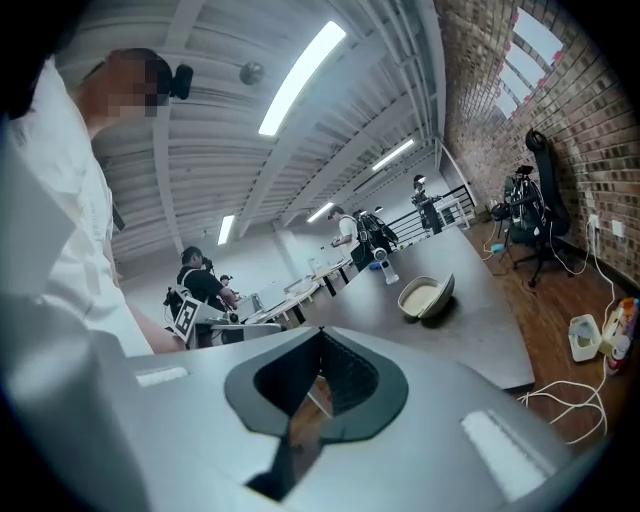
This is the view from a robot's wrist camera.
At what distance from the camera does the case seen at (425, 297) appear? The picture puts the case seen at (425, 297) at a depth of 0.40 m.
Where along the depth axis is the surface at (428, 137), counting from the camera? The z-distance from the camera to the surface at (428, 137) is 2.98 m.
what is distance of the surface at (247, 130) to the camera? From the viewpoint of this photo, the surface at (247, 130) is 1.59 m away.
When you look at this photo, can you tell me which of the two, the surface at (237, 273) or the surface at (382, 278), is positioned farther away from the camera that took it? Between the surface at (237, 273) and the surface at (382, 278), the one lying at greater depth is the surface at (237, 273).
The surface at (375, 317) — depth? The surface at (375, 317) is at a depth of 0.48 m.
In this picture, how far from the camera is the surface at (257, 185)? Looking through the camera, the surface at (257, 185) is about 2.72 m away.
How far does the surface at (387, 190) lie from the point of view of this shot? From where the picture was taken, the surface at (387, 190) is about 4.74 m away.
